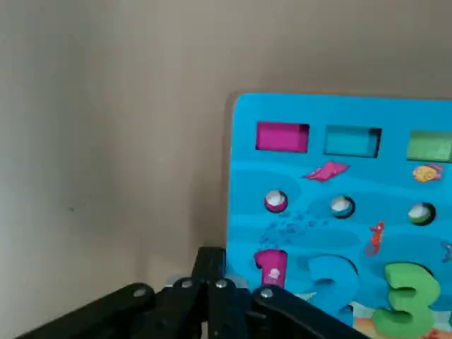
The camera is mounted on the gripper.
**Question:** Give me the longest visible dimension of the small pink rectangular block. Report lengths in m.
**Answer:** 0.02m

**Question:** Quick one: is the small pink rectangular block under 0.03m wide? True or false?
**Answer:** True

